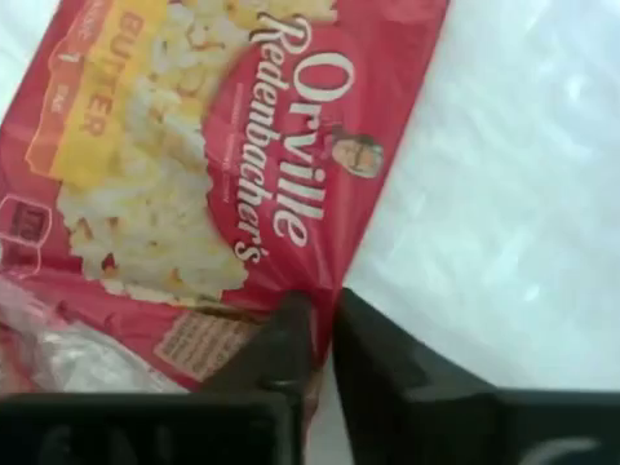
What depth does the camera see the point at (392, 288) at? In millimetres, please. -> 106 millimetres, roughly.
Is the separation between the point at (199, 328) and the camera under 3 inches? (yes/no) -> no
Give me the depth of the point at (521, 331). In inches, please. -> Close to 4.2 inches.
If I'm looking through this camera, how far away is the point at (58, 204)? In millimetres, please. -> That's 95 millimetres.
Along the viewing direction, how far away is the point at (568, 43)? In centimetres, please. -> It's roughly 12.6 centimetres from the lens.
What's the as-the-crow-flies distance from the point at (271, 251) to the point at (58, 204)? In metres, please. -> I get 0.053 metres.
